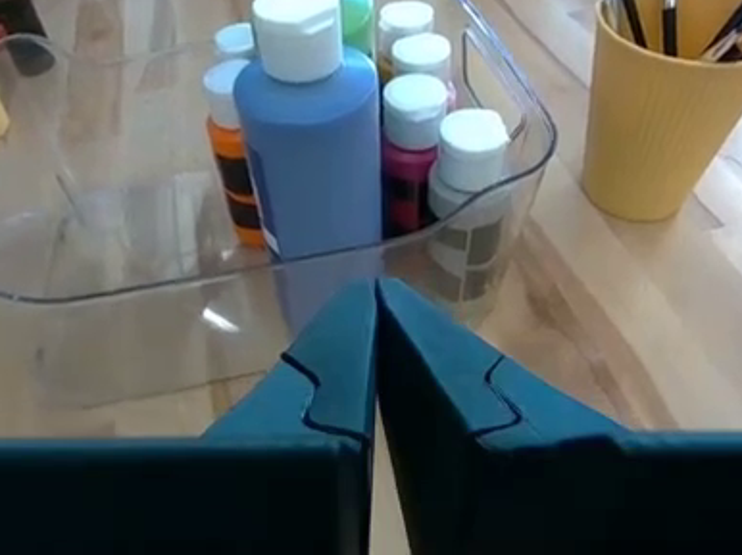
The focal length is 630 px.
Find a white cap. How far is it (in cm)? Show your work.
Position in the image: (296, 6)
Edges: (255, 35), (341, 28)
Apparent span = √((341 - 255)² + (35 - 28)²) = 86 px
Physical span ≈ 2.7 cm
Distance from the camera = focal length · physical span / apparent span = 630 · 2.7 / 86 = 19.8 cm
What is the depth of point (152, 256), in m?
0.349
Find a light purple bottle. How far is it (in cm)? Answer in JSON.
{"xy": [304, 87], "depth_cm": 20.2}
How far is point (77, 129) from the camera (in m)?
0.440
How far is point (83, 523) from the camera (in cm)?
3.6
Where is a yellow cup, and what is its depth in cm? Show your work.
Position in the image: (667, 102)
Edges: (595, 46), (727, 135)
Apparent span = √((727 - 595)² + (135 - 46)²) = 159 px
Physical span ≈ 7.2 cm
Distance from the camera = focal length · physical span / apparent span = 630 · 7.2 / 159 = 28.5 cm
